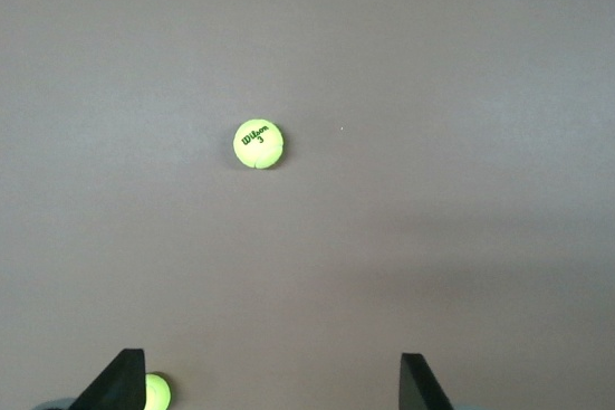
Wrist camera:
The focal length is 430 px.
**How far must I translate sideways so my jaws align with the ball at (258, 142)?
(A) left: 0.05 metres
(B) right: 0.05 metres**
A

**Along the gripper's pointing direction, how far is the fingertip plane from the ball at (258, 142)?
(A) 0.74 metres
(B) 0.15 metres
(C) 0.25 metres
(D) 0.43 metres**
D

